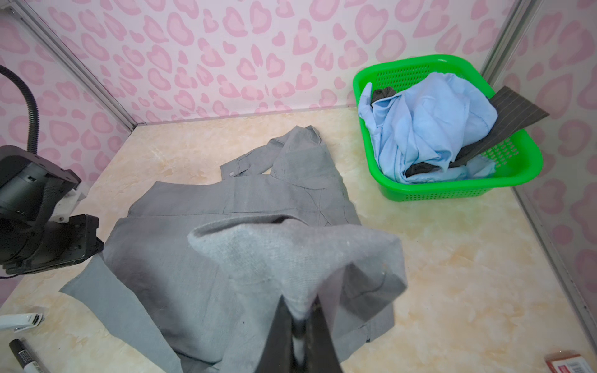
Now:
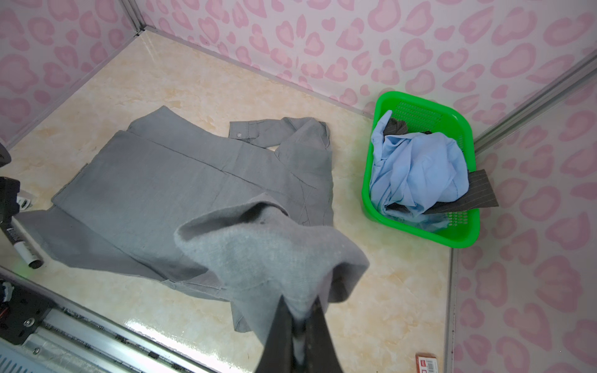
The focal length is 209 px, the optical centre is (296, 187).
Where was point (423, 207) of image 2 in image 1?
[450, 152]
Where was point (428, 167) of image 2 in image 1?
[433, 107]
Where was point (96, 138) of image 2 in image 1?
[101, 231]
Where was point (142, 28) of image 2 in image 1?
[134, 127]
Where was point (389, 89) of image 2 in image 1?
[362, 68]
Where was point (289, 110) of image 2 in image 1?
[273, 134]
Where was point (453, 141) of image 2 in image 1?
[451, 74]
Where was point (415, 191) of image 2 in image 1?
[430, 139]
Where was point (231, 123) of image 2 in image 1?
[221, 167]
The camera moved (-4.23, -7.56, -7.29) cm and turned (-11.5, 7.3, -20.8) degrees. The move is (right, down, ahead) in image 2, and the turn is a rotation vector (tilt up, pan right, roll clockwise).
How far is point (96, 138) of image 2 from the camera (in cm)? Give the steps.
Match in image 1: (101, 231)
Lens distortion: small
Corrected for the turn = (101, 231) rotated by (11.5, -7.3, 20.8) degrees = (46, 104)
Shift in x = 46 - 96 = -50 px
Pixels from centre = 46 - 296 = -250 px
Depth = (focal length * move right - pixels from centre * move ahead) / shift = (209 * (-4.23) - (-250) * (-7.29)) / (-50) = (-884.07 - 1822.5) / (-50) = -2706.57 / (-50) = 54.1 cm
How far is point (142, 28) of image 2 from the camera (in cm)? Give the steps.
Match in image 1: (134, 127)
Lens distortion: small, but non-square pixels can throw off triangulation
Depth by eye ~ 75.2 cm
